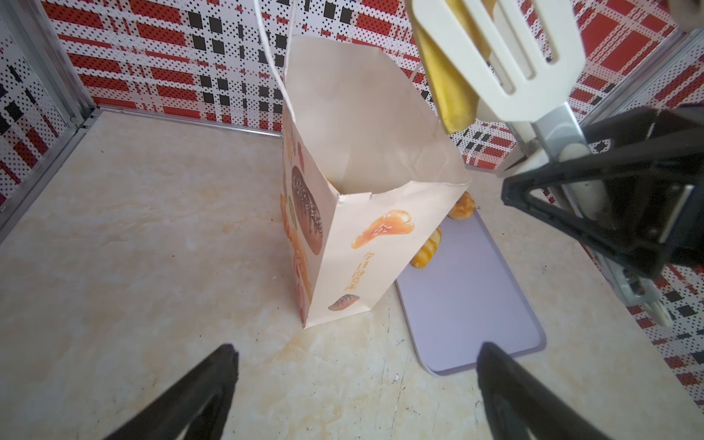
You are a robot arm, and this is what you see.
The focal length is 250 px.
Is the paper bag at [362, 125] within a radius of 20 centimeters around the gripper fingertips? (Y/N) N
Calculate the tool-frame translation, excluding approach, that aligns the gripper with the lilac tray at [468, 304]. Right by 20.4 centimeters and down by 24.4 centimeters
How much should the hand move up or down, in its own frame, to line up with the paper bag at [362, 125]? Up by 3.8 centimeters
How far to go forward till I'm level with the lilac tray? About 26.9 centimeters
